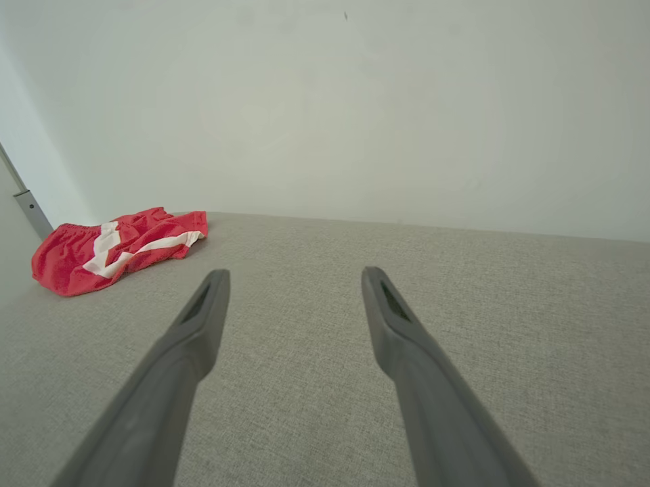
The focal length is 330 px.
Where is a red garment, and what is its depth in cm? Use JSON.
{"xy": [83, 256], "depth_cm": 43.5}
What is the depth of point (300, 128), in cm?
57.1
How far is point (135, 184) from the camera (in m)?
0.876
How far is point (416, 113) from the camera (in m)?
0.474
